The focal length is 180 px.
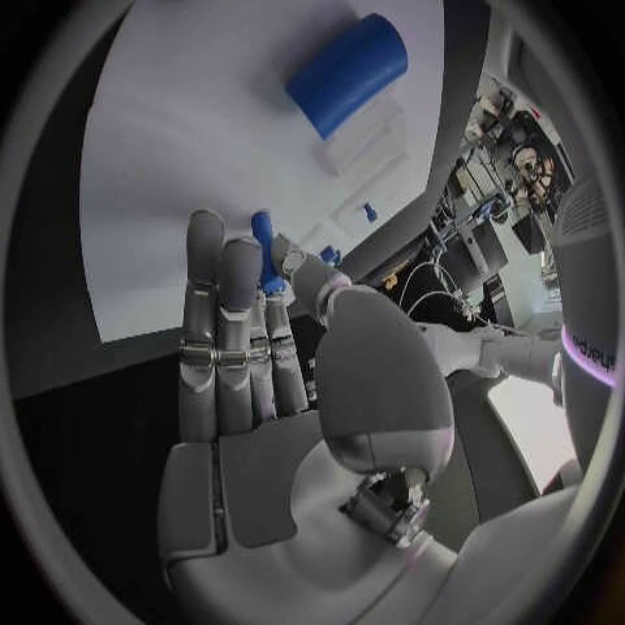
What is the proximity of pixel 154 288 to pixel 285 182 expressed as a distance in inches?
5.66

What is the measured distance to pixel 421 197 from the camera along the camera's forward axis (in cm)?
30.0

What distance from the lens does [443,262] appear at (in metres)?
1.126

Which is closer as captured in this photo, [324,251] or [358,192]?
[358,192]

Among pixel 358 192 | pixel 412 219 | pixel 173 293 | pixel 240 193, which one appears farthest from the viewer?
pixel 412 219

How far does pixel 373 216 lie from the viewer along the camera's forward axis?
213 millimetres

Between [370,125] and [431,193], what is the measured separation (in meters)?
0.315

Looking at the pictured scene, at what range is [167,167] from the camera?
0.065m

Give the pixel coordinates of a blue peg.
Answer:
(266, 251)

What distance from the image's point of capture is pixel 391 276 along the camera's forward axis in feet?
6.554

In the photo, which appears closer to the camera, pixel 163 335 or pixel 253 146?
pixel 253 146

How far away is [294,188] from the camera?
0.459ft

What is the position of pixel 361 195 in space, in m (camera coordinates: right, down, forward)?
(0.069, -0.119, 0.199)

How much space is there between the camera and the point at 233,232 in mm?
142

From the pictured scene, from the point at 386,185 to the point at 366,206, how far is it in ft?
0.125

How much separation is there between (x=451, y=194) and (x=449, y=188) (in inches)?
2.19

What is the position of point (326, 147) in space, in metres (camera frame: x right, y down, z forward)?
(0.015, -0.106, 0.117)

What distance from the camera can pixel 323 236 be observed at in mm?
246
